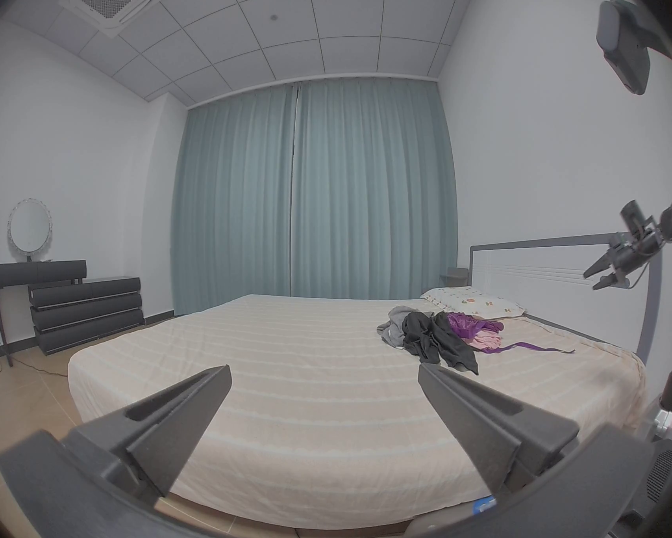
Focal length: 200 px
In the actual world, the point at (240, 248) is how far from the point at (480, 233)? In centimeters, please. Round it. 229 centimeters
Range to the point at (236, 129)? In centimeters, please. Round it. 197 centimeters
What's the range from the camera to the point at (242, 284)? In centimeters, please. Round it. 206 centimeters
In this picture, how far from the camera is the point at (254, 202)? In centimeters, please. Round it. 200 centimeters
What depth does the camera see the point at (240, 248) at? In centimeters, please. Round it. 204 centimeters
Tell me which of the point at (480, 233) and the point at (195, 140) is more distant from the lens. the point at (195, 140)
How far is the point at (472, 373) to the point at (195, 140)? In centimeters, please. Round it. 333 centimeters
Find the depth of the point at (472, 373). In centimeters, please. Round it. 50 centimeters
